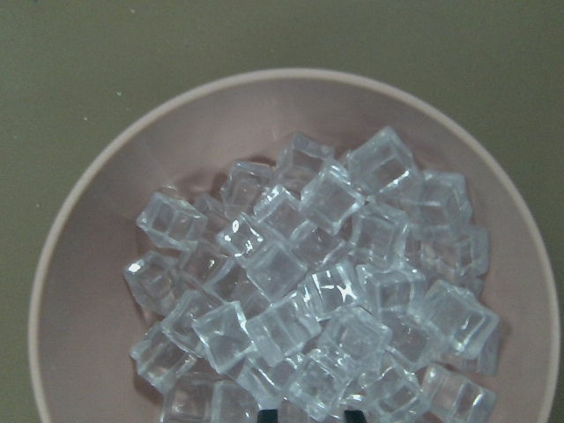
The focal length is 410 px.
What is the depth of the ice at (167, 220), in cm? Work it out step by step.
Real size ~ 2.8 cm
Endpoints: (146, 206), (196, 240)
Size in pixels = sqrt((196 - 146)**2 + (240 - 206)**2) = 60 px
Distance from the camera = focal length * real size / size in pixels = 410 * 2.8 / 60 = 19.1 cm
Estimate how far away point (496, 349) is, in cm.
18.3
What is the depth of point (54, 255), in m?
0.152
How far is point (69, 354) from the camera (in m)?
0.165
